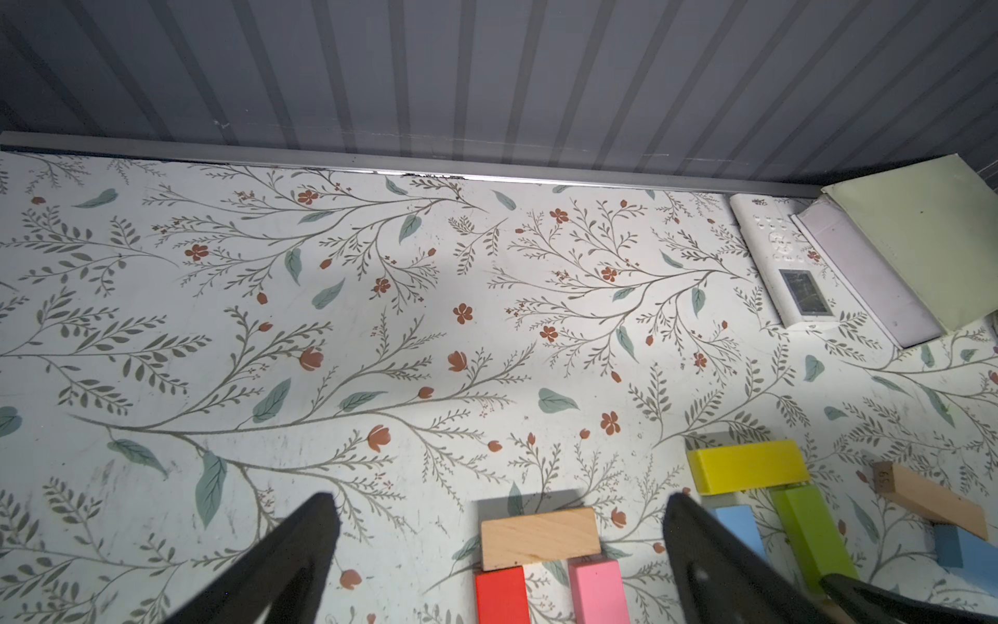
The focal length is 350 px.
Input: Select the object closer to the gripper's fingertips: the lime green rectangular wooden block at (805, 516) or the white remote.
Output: the lime green rectangular wooden block
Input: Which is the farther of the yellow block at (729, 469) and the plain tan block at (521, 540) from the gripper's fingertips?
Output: the yellow block
